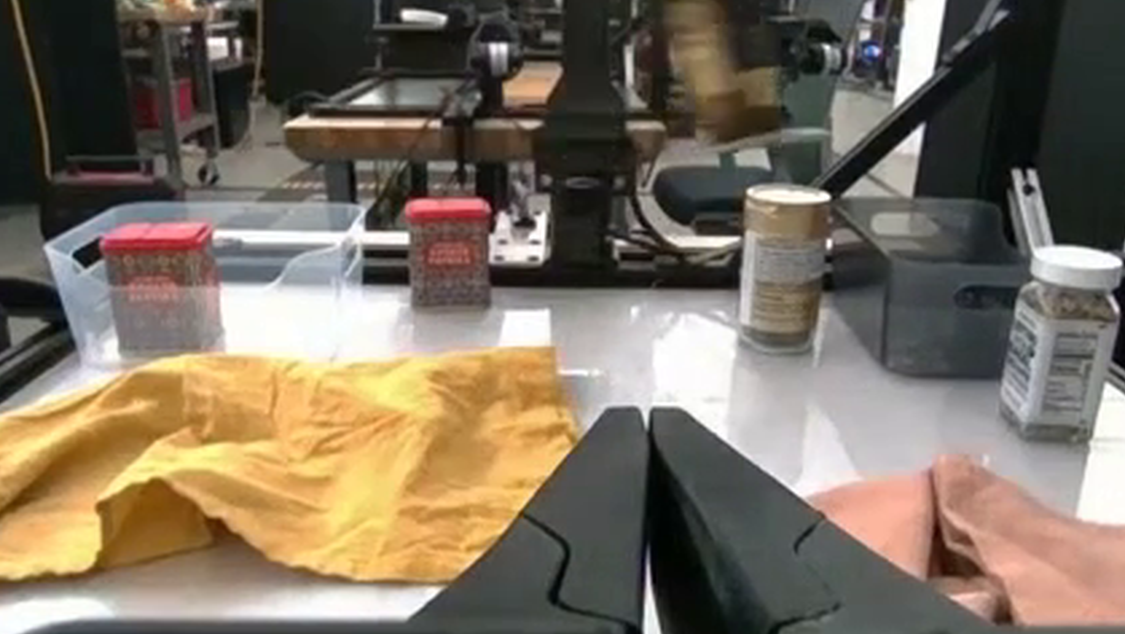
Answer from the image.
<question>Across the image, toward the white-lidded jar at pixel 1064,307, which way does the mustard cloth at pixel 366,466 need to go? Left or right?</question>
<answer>right</answer>
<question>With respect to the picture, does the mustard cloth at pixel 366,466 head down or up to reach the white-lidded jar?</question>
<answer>up</answer>
